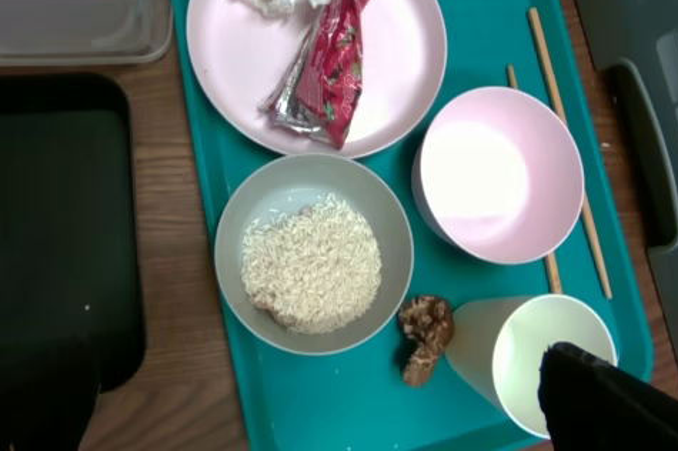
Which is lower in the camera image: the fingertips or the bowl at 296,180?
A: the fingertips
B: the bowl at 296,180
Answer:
A
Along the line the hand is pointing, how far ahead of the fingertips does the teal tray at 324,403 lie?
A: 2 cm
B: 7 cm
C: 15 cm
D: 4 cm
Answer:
C
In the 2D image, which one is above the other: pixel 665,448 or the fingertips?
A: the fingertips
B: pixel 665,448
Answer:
A
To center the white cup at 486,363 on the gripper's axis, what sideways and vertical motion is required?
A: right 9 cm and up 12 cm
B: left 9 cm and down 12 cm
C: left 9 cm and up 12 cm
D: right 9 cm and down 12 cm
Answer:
D
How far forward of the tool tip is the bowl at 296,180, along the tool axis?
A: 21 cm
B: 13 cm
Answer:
A
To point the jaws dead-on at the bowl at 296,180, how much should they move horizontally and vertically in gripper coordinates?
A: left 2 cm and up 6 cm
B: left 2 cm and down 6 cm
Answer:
B
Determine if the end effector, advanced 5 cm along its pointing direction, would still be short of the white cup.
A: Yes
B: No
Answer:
A
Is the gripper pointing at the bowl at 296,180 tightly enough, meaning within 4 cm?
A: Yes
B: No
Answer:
B
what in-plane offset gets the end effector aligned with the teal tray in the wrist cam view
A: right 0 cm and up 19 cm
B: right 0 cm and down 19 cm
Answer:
B
